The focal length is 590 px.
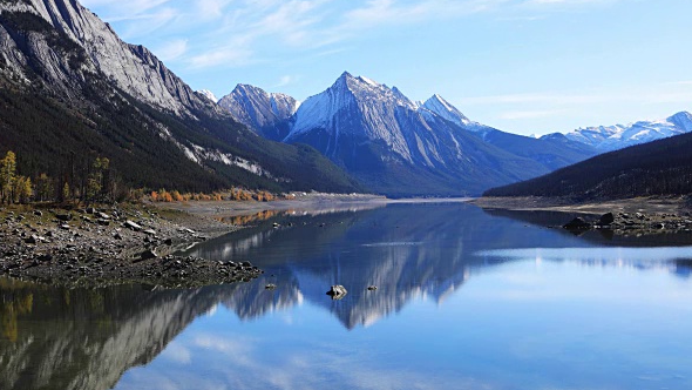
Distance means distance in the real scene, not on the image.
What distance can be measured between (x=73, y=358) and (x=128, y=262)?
3142 centimetres

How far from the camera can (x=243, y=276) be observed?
60472 mm

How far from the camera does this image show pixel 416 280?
6281 cm

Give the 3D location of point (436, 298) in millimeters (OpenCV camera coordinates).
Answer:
(8057, 9215, 52251)

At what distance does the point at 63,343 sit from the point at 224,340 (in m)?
9.81

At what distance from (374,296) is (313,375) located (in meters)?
22.2

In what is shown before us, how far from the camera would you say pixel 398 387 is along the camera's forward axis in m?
28.7

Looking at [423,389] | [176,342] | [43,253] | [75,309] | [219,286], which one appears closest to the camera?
[423,389]

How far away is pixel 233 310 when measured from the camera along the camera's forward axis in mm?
46113

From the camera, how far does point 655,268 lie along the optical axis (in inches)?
2624

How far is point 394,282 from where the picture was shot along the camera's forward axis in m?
60.6

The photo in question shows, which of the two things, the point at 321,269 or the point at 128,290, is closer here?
the point at 128,290

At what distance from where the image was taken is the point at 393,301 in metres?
51.4

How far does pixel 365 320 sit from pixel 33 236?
51.8 meters

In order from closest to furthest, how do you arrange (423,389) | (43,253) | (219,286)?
(423,389)
(219,286)
(43,253)

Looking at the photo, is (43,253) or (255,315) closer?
(255,315)

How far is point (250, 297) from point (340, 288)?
29.1 feet

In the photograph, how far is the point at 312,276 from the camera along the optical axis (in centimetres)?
6470

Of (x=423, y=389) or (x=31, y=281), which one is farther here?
(x=31, y=281)

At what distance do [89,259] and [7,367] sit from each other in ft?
117

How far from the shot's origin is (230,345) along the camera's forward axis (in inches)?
1457

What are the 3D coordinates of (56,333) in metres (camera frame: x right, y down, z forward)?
(-19.15, 9.13, 38.76)

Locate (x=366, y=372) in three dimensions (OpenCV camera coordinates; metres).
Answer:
(1.08, 9.38, 31.02)
